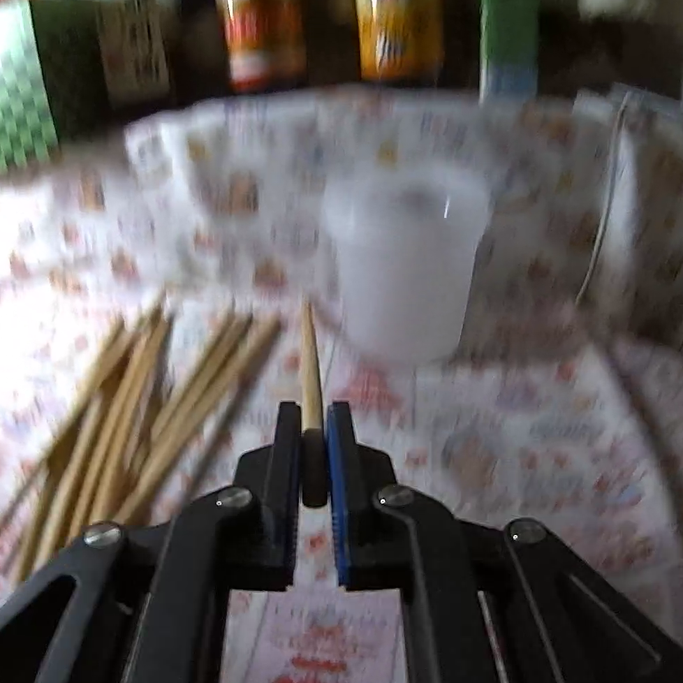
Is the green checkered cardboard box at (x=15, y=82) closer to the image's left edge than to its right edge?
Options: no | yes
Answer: yes
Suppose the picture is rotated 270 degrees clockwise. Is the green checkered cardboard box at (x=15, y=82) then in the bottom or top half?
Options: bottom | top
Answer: bottom
